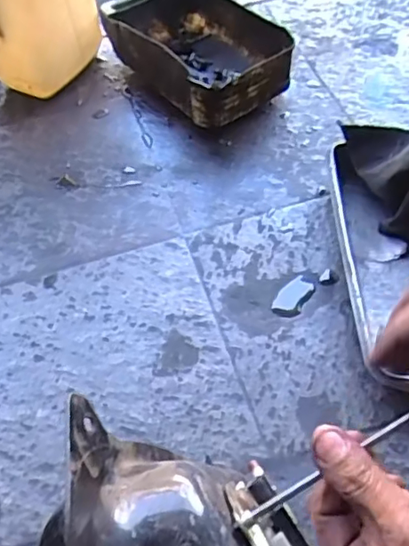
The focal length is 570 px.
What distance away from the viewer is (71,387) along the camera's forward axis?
24.71 inches

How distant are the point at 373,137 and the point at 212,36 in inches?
14.81

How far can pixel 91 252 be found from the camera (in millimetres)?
727

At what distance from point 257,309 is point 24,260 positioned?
30.0 cm

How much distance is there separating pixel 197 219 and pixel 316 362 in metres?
0.239

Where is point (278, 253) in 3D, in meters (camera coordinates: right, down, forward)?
(0.092, -0.024, 0.713)

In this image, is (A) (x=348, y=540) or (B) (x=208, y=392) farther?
(B) (x=208, y=392)

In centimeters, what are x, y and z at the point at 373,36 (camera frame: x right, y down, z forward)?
(28.5, -39.9, 94.0)

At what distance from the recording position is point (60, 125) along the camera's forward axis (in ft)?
2.777

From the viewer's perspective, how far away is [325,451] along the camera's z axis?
0.989ft

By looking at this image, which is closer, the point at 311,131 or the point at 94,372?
the point at 94,372

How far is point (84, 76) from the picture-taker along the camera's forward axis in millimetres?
911

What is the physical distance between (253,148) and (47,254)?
327mm

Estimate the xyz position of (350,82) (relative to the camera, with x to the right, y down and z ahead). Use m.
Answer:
(0.228, -0.298, 0.877)

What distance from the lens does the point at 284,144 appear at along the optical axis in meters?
0.815

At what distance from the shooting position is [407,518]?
0.277 m

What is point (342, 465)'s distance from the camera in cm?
29.6

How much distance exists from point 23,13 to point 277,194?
441 mm

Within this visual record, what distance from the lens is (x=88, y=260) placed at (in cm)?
71.8

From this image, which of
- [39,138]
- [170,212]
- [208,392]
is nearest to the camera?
[208,392]

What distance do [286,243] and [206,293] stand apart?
0.402 feet

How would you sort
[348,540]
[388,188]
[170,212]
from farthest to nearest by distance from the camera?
1. [170,212]
2. [388,188]
3. [348,540]

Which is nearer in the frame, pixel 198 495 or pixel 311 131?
pixel 198 495
